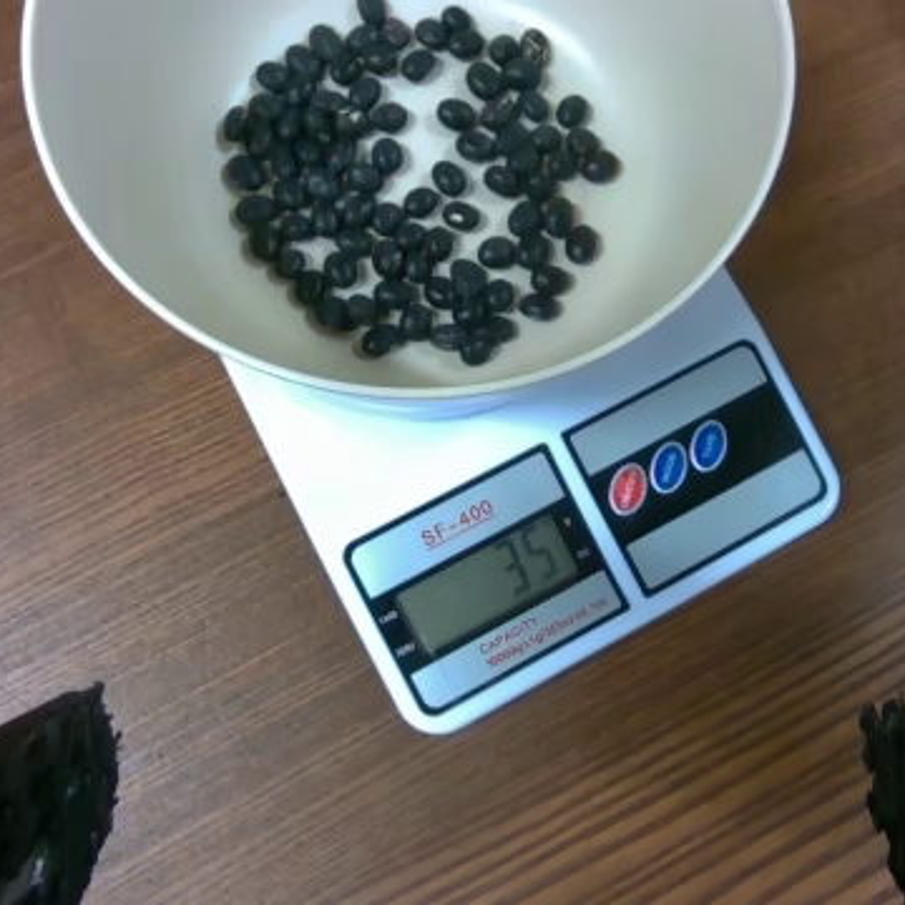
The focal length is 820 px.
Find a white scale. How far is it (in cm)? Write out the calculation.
Position in the image: (529, 524)
Edge pixels: (321, 557), (760, 328)
Size in the image = sqrt((760 - 321)**2 + (557 - 328)**2) = 495 px
Real size ~ 15.1 cm
Depth = focal length * real size / size in the image = 820 * 15.1 / 495 = 25.0 cm
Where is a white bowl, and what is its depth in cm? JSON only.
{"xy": [139, 64], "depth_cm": 20.5}
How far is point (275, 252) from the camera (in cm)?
22.9
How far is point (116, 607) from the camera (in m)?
0.250
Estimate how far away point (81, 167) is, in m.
0.175
